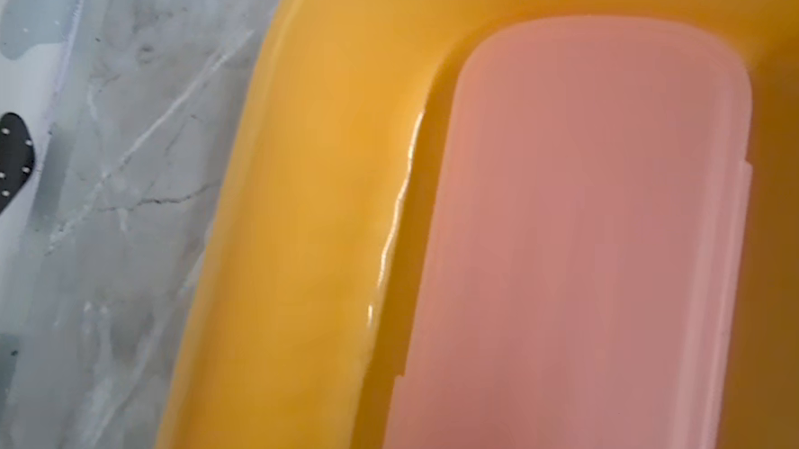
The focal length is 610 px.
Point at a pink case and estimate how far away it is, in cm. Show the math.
Location: (557, 394)
Endpoints: (407, 356), (718, 399)
Size in the image = sqrt((718 - 407)**2 + (399 - 356)**2) = 314 px
Real size ~ 7.4 cm
Distance from the camera = focal length * real size / size in the image = 610 * 7.4 / 314 = 14.4 cm
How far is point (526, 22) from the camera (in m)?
0.162
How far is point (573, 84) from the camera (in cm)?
15.6
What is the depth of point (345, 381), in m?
0.180
